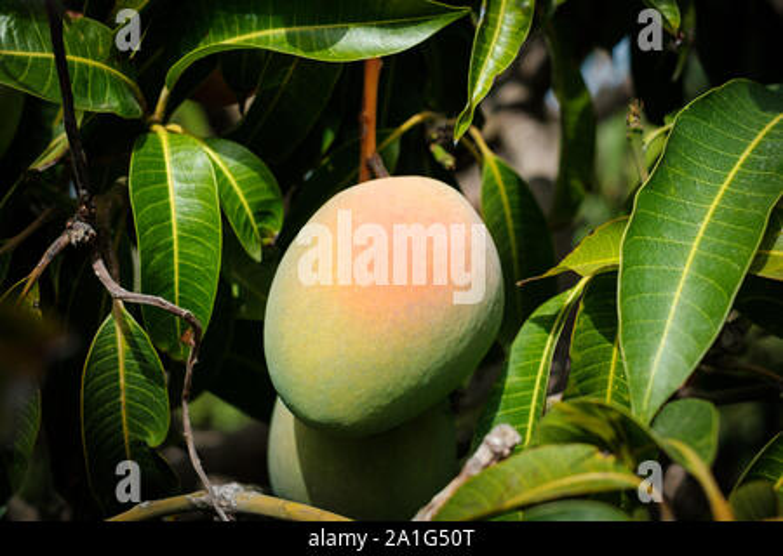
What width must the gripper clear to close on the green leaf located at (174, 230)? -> 1.4 in, roughly.
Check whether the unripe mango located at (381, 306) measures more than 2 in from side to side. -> yes
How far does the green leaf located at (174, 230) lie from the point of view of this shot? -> Roughly 20.9 in.
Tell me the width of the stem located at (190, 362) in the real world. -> Approximately 0.2 in.
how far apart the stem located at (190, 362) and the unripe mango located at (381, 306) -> It's about 3.3 in.
